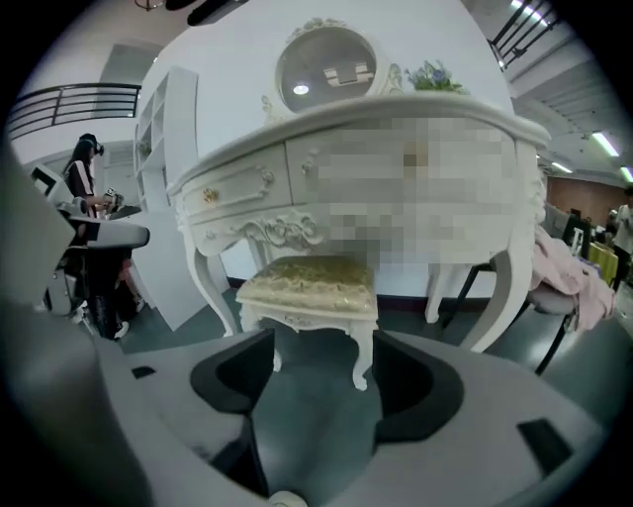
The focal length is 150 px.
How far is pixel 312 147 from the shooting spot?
217mm

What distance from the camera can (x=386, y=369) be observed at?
7.2 centimetres

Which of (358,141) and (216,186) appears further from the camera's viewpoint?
(216,186)

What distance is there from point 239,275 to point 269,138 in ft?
3.521

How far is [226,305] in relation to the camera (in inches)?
24.11

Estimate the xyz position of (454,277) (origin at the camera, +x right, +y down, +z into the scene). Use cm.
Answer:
(65.0, 11.0, 56.1)

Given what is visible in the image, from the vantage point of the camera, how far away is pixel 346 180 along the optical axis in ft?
0.718

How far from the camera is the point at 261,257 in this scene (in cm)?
83.6

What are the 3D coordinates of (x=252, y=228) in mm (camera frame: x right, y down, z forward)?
(-145, -58, 314)

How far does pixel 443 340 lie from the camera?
532mm

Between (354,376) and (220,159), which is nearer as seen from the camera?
(220,159)

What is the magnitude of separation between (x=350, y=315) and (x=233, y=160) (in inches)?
16.03

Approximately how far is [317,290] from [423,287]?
66.3 centimetres

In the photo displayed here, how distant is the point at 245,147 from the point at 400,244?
0.337 meters

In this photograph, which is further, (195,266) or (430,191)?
(195,266)

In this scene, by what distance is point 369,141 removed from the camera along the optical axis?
0.593 feet

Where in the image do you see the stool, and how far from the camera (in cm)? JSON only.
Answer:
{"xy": [309, 282], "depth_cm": 35.6}

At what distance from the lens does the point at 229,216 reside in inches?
12.63
